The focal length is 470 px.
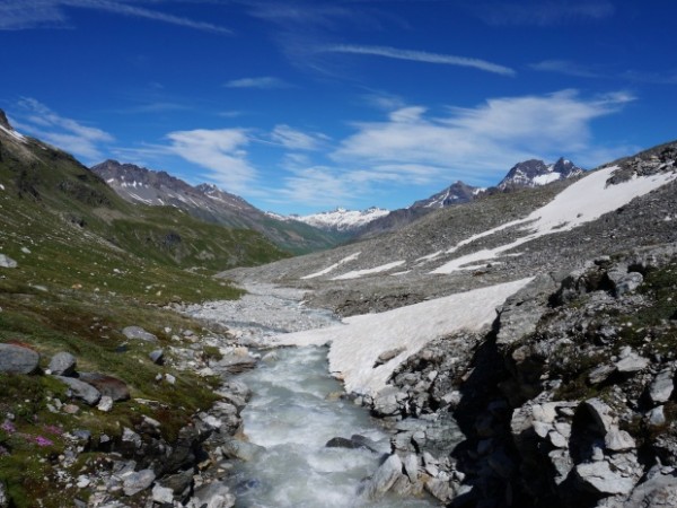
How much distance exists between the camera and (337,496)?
1864cm

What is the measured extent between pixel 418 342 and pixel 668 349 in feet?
62.1

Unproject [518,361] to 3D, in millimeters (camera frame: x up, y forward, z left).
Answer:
(-4661, 20484, -7785)

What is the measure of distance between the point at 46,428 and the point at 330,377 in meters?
21.3

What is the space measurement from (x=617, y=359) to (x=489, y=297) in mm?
18367

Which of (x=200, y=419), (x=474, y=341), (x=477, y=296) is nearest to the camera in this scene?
(x=200, y=419)

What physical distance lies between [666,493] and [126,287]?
2615 inches

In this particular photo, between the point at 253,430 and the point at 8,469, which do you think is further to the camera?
the point at 253,430

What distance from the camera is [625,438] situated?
13.1 meters

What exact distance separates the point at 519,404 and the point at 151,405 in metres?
16.1

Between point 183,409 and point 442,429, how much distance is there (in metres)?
12.4

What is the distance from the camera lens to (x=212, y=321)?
5428 centimetres

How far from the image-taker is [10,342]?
2105 centimetres

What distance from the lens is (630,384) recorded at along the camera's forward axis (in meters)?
14.9

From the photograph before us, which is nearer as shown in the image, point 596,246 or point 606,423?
point 606,423

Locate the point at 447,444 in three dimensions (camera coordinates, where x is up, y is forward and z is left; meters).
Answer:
(-8.49, 21.16, -4.86)

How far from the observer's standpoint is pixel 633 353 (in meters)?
16.2

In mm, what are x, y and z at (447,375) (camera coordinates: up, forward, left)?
(-6960, 27172, -6248)

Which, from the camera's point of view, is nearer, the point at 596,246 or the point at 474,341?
the point at 474,341

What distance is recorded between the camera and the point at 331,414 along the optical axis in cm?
2736

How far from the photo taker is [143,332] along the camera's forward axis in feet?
120

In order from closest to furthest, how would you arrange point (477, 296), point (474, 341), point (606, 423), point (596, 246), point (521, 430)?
point (606, 423)
point (521, 430)
point (474, 341)
point (477, 296)
point (596, 246)

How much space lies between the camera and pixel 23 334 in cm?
2353
